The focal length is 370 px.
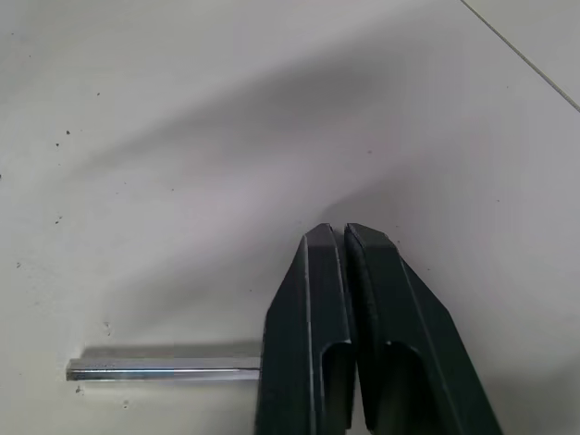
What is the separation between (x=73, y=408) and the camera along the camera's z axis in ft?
0.286

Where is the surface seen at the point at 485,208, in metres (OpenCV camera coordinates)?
(0.054, -0.002, 0.102)

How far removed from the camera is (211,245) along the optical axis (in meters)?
0.099

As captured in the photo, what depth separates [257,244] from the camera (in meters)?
0.101

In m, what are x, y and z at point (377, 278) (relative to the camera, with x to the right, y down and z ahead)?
(0.017, 0.011, 0.069)

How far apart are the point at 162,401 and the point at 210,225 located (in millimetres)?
46

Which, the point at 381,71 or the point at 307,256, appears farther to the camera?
the point at 381,71

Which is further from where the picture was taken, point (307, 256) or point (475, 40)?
point (475, 40)

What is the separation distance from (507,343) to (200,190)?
0.090 metres

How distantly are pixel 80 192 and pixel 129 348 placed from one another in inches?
1.89

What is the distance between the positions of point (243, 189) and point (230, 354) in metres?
0.045

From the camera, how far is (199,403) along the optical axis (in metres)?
0.088

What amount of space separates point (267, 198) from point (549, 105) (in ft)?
0.312

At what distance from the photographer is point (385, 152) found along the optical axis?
0.353 feet

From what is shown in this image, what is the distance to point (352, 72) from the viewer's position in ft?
0.384

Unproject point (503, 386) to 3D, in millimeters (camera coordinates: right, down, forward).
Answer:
(49, 38, 83)

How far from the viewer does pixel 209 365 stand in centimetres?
9.2

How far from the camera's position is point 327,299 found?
0.212ft

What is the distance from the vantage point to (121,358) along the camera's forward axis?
0.091 m
